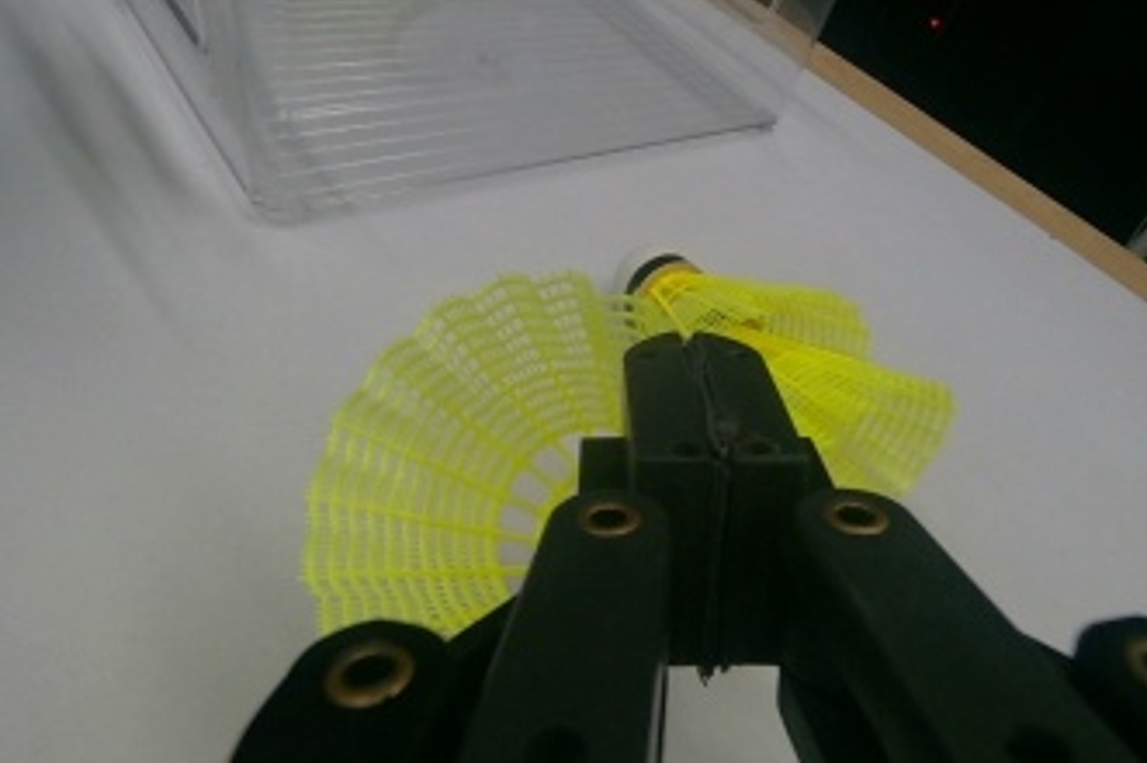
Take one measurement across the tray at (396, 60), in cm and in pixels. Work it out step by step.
Actual size ≈ 25.4 cm
Opposite edges: (178, 76), (795, 76)
Apparent size = 795 - 178 = 617 px
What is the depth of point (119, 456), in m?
0.172
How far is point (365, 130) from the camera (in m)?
0.237
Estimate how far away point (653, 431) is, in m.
0.083
